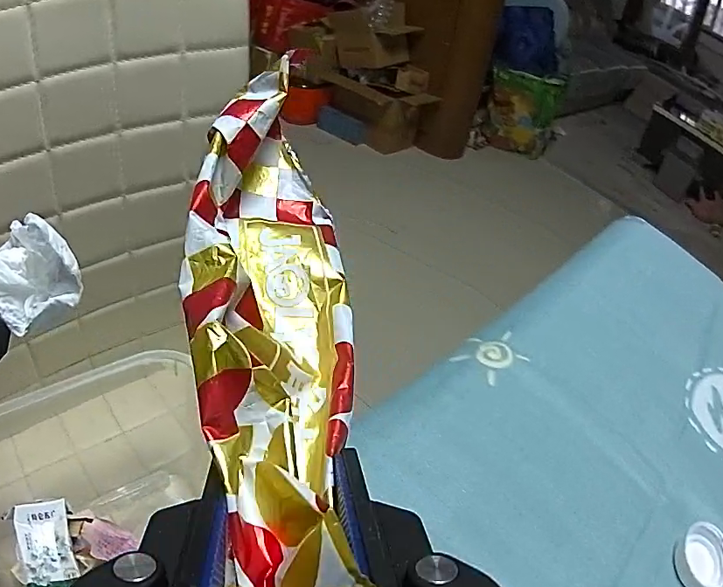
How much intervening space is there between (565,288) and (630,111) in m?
4.23

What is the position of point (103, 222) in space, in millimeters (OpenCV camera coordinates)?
(-235, -70, 454)

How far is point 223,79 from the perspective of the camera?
451 mm

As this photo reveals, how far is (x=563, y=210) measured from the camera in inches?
85.06

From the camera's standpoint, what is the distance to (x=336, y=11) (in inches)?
77.20

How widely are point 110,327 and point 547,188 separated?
6.963 ft

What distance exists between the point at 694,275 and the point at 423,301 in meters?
1.08

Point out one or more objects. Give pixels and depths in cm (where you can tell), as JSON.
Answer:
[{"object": "clear plastic bin", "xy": [75, 410]}, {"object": "white bottle cap", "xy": [705, 552], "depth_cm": 22.2}, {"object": "blue tablecloth", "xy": [589, 410], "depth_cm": 29.4}]

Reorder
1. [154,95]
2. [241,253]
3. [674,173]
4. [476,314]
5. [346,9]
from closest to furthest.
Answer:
[241,253], [154,95], [476,314], [346,9], [674,173]

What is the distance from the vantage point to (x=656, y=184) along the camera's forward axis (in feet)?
8.86

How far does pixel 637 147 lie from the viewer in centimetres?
311.5

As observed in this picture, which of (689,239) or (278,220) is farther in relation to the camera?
(689,239)

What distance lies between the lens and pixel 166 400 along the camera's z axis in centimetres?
46.6

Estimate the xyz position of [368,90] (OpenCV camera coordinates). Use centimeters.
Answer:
(4.6, -81.4, 206.0)

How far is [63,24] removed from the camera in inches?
13.27

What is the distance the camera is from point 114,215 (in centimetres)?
45.8

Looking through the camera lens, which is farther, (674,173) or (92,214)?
(674,173)

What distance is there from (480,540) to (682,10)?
19.614 feet
